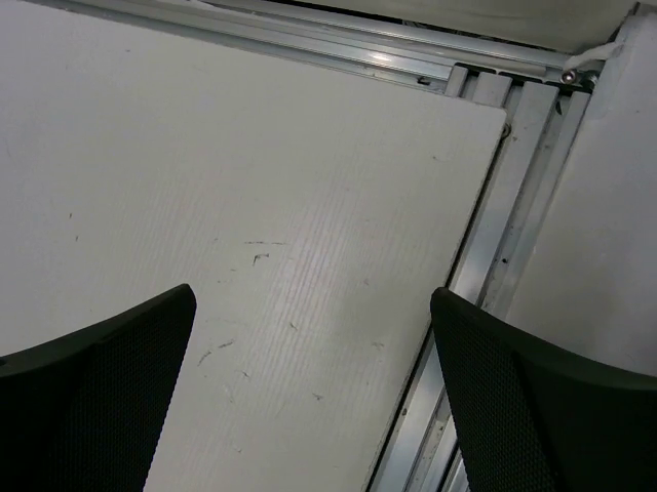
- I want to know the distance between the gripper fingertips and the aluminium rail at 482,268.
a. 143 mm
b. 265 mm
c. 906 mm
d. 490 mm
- a
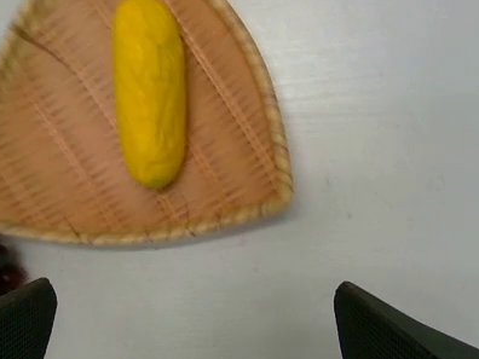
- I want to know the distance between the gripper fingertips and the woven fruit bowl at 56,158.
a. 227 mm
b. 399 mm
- a
